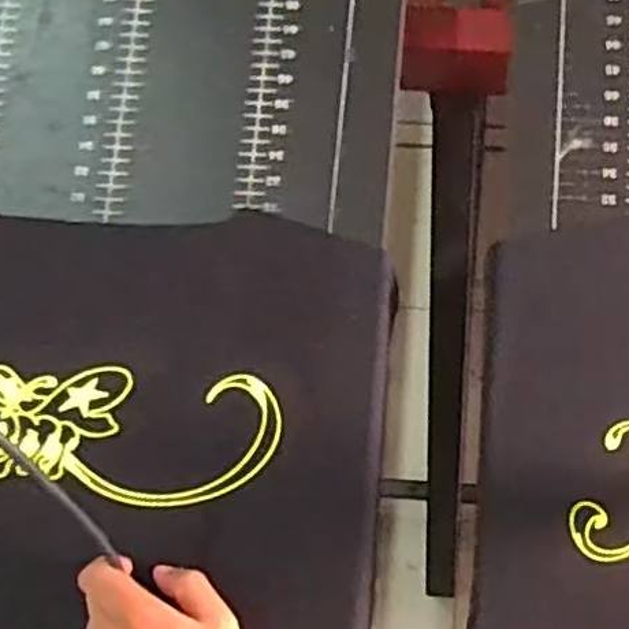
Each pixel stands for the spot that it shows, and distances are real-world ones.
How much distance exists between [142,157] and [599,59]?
1.111ft

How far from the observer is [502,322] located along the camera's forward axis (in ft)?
1.85

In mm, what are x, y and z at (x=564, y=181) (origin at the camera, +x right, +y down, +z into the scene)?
(177, -92, 594)

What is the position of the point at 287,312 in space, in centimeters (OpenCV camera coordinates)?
(-1.6, 0.1, 60.1)

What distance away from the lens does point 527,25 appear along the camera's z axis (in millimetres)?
649

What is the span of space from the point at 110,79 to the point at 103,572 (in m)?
0.36

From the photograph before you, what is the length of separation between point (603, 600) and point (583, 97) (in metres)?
0.35

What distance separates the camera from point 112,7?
0.70 meters

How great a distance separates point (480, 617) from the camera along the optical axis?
506mm

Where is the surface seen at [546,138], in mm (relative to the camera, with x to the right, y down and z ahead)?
(168, -124, 609)

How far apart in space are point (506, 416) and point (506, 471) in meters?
0.04

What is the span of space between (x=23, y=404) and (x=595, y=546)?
393 millimetres

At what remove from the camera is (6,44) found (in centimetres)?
70.8

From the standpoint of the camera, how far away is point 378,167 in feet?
2.04

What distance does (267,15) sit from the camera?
676 millimetres

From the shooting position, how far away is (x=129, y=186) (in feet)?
2.14

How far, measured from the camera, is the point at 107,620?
0.49 m

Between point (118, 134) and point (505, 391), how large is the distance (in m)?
0.34
